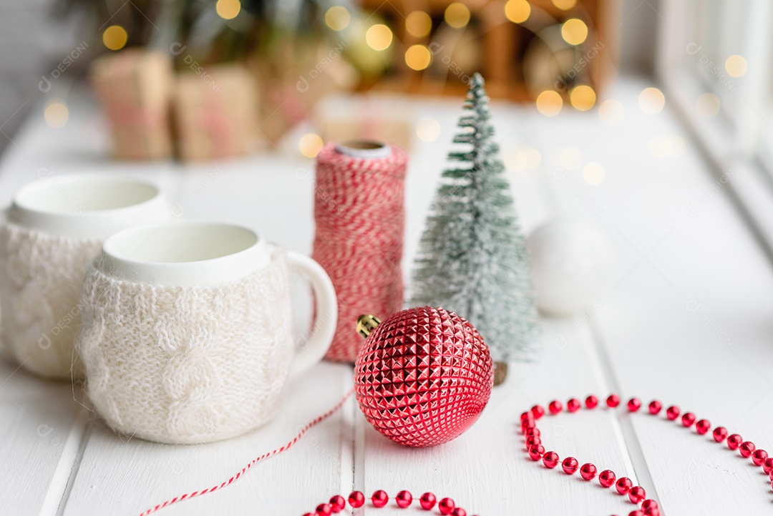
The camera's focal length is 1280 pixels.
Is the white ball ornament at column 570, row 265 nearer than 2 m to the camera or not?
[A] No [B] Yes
[B] Yes
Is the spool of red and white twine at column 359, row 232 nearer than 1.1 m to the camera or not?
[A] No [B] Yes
[B] Yes
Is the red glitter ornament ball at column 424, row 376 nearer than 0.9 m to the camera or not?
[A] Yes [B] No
[A] Yes
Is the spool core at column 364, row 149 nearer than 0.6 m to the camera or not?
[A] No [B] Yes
[A] No
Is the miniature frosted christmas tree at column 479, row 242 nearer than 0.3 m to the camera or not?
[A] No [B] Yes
[A] No
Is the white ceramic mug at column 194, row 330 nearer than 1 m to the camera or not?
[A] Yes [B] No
[A] Yes
